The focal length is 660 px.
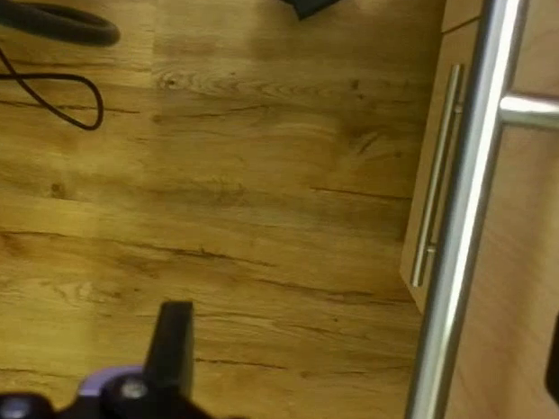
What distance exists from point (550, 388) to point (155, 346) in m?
0.10

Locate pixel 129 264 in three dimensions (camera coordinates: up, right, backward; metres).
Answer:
(-0.081, -0.219, -0.951)

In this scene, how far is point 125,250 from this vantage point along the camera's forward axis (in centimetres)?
94.8

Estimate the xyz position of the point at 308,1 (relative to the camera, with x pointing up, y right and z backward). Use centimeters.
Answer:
(24.8, 3.4, -80.9)

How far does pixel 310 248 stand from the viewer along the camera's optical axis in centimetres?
93.7

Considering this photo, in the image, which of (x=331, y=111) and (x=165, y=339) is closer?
(x=165, y=339)

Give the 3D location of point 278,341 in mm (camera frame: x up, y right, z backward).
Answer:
(-195, -2, -963)

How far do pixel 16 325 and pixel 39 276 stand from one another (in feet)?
0.29

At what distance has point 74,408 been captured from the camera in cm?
11.5

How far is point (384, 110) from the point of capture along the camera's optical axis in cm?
90.2

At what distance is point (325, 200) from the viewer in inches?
36.40

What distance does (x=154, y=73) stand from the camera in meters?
0.91

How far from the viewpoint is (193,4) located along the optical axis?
889 mm

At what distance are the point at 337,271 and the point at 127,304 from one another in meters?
0.31

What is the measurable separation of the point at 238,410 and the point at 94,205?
37.4 centimetres

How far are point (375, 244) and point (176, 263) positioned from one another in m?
0.29

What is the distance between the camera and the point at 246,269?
0.95 m

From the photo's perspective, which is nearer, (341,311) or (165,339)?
(165,339)

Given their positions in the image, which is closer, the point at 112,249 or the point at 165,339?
the point at 165,339

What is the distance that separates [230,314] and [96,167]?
0.28 metres

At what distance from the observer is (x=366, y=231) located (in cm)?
93.1
